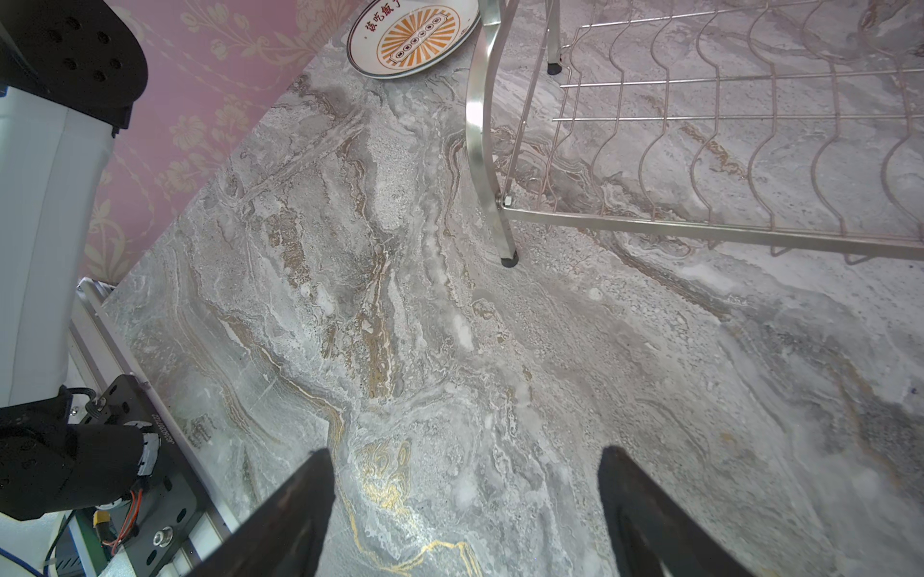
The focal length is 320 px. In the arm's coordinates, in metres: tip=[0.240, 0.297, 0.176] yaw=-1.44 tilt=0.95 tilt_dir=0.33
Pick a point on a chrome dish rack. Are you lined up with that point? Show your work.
Chrome dish rack: pixel (784, 127)
Where the gripper would land if lowered straight down: (523, 461)
Offset right in the image ~ 0.239 m
Offset up in the image ~ 0.241 m
Image right, in the arm's axes = (cos(yaw), sin(yaw)) = (cos(-1.44), sin(-1.44)) = (0.130, -0.991)
Image up, in the arm's axes = (-sin(yaw), cos(yaw)) = (0.991, 0.130)
Move = offset right * image right + offset up * image up = 0.239 * (0.130, -0.991) + 0.241 * (0.991, 0.130) = (0.270, -0.206) m
New position = tip + move = (0.240, 0.297) + (0.270, -0.206) = (0.510, 0.091) m
Distance to move = sqrt(0.270**2 + (-0.206)**2) = 0.340 m
Lined up (within 0.02 m)? 0.340 >= 0.02, so no
